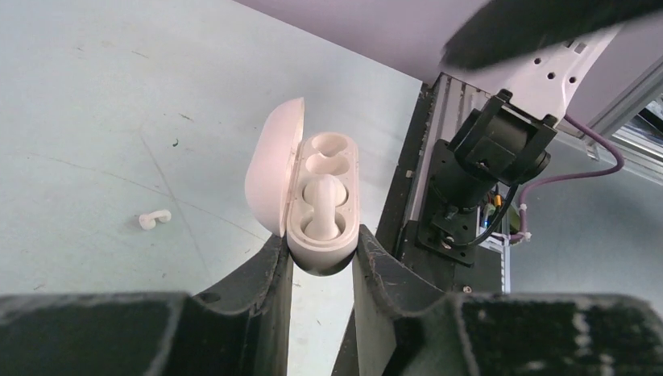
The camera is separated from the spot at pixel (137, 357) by 0.031 meters.
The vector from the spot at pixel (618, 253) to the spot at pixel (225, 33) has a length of 0.671 meters.
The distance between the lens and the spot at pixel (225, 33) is 0.567 meters.
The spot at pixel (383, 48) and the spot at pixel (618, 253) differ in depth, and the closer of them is the spot at pixel (618, 253).
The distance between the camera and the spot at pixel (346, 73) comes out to 0.582 meters.
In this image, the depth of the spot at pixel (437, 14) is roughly 0.599 meters.
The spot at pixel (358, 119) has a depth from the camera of 0.514 meters.
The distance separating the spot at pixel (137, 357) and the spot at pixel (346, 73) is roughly 0.591 meters.
